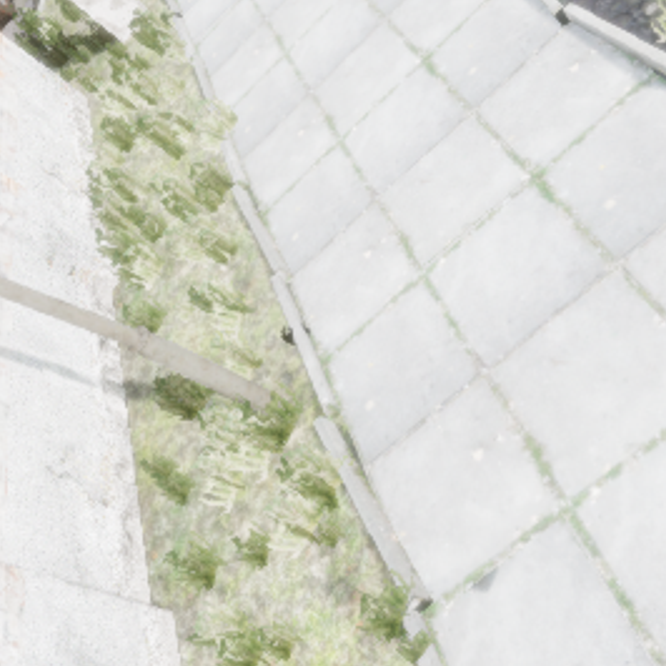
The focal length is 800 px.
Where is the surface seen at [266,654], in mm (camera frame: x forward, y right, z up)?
(5104, -411, -1946)

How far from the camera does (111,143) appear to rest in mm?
10032

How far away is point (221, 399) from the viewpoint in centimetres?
609

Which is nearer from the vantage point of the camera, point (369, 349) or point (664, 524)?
point (664, 524)

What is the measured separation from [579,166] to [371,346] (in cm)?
185

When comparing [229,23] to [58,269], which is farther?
[229,23]

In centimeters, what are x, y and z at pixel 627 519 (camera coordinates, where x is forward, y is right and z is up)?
(400, 143, -89)

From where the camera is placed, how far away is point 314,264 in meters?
6.49

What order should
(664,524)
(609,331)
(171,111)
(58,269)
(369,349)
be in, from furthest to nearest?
(171,111)
(58,269)
(369,349)
(609,331)
(664,524)

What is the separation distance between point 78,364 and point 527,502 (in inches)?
174

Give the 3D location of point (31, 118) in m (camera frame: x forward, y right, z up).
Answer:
(9.89, -3.81, 2.73)

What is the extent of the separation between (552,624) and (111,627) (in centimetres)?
282

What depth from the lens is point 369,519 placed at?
15.9 feet

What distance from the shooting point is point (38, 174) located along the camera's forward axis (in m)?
9.06

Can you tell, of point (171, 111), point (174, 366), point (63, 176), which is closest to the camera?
point (174, 366)

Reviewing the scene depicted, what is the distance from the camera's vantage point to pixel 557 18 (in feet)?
18.7

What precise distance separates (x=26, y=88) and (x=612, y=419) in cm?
906

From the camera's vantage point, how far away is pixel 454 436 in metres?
4.87

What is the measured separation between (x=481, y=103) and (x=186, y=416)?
134 inches

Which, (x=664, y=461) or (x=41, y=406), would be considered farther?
(x=41, y=406)

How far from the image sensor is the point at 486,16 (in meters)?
6.43

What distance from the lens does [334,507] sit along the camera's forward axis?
517 centimetres

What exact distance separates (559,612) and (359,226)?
3.32 meters
